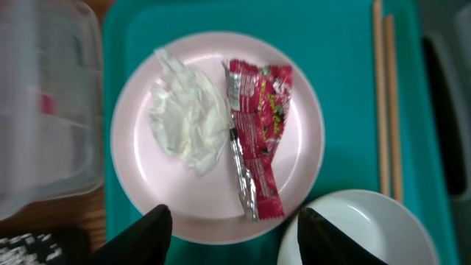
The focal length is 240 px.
Question: Work out how the tool tip must move in its own frame to touch the chopstick at (390, 37). I need it in inches.
Answer: 6.0 inches right, 2.1 inches up and 7.2 inches forward.

Question: Would the hand remain short of the white tissue at (188, 115) following a 2.5 inches forward move along its axis? Reply YES or NO.
Answer: YES

Question: is the white tissue at (188, 115) on the gripper's right side
Reply YES or NO.
Answer: NO

